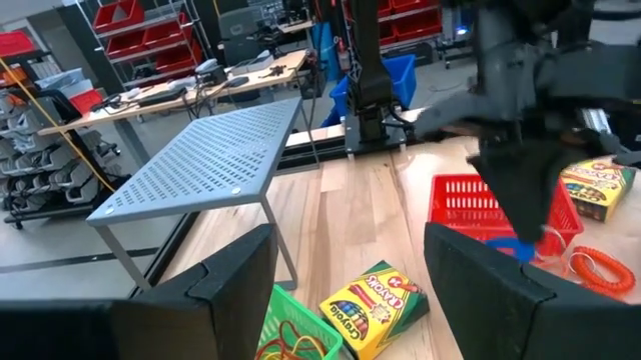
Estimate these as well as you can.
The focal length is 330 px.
Say which of the red tray at <464, 205> and the yellow crayon box at <373, 310> is closer to the gripper's fingertips. Reply in plain English.
Answer: The hand is nearer to either the red tray at <464, 205> or the yellow crayon box at <373, 310>, and that one is the yellow crayon box.
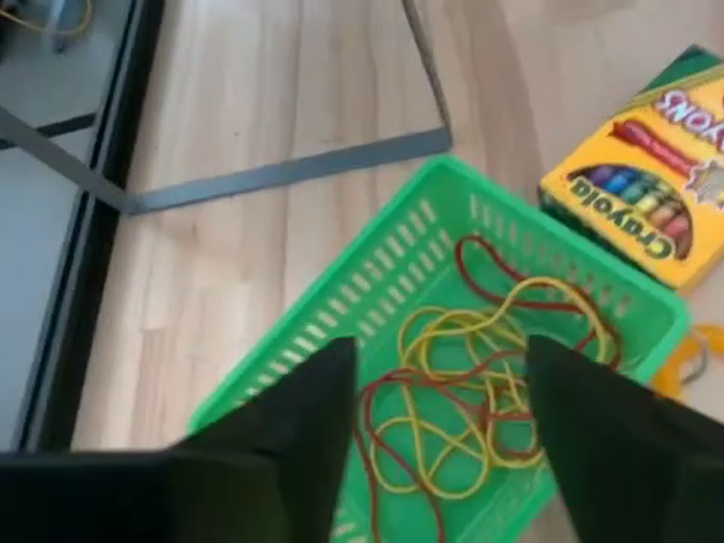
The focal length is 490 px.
Say which of the crayon box at <696, 159> and the green tray at <391, 276> is closer to the gripper's fingertips. Reply in plain English.
Answer: The hand is nearer to either the crayon box at <696, 159> or the green tray at <391, 276>, and that one is the green tray.
